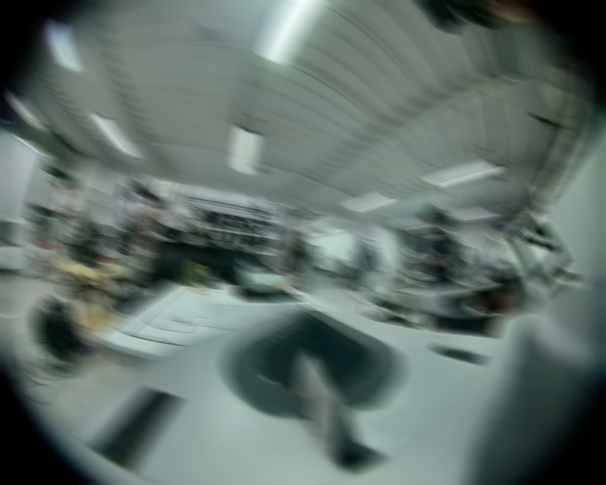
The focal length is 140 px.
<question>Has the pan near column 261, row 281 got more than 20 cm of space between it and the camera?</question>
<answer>Yes</answer>
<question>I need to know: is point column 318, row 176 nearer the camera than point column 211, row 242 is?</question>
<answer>No</answer>
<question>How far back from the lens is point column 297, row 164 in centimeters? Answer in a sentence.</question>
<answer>In this image, the depth of point column 297, row 164 is roughly 274 cm.</answer>
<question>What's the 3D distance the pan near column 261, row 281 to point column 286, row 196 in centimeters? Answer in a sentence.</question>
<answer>The actual distance between the pan near column 261, row 281 and point column 286, row 196 is close to 406 cm.</answer>
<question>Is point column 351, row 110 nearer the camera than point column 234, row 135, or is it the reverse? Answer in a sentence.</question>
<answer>Of point column 351, row 110 and point column 234, row 135, the lower depth value goes to point column 351, row 110.</answer>
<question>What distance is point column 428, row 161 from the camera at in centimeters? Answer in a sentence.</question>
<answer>Seen from the camera, point column 428, row 161 lies at a depth of 187 cm.</answer>
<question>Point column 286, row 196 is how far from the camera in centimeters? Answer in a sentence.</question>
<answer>From the look of it, point column 286, row 196 is 422 cm from the camera.</answer>
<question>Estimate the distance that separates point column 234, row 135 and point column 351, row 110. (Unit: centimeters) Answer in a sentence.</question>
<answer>The segment joining point column 234, row 135 and point column 351, row 110 has a length of 168 cm.</answer>
